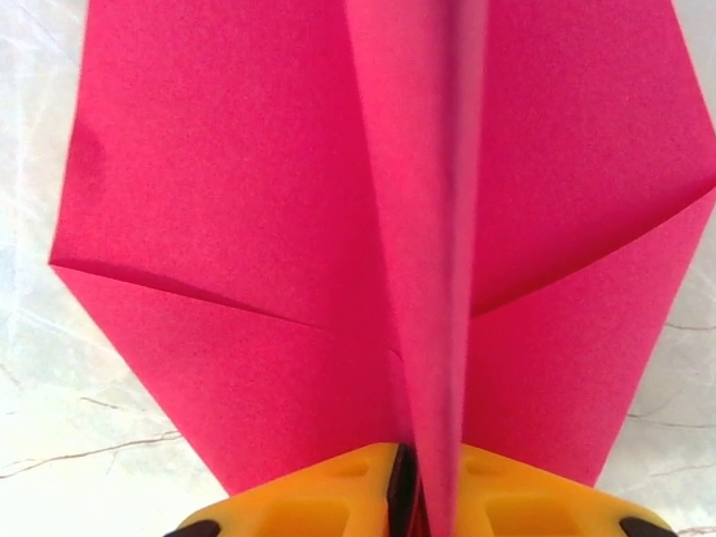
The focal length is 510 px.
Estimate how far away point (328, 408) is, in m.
0.090
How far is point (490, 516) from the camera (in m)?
0.065
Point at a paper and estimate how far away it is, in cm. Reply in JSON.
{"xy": [381, 201], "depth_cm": 8.0}
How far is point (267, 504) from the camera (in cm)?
6.8
